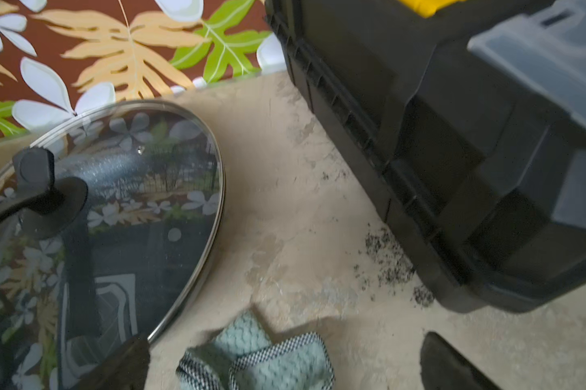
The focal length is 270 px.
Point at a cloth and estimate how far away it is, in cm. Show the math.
Location: (257, 387)
Edges: (176, 374), (333, 374)
Span in pixels = 333 - 176 = 157 px
Physical span ≈ 13.2 cm
Depth = focal length * physical span / span in pixels = 270 * 13.2 / 157 = 22.7 cm
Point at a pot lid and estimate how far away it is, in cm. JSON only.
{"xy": [49, 294], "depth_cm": 23.5}
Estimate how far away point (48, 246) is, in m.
0.25
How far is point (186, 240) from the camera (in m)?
0.24
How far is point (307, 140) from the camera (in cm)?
38.0
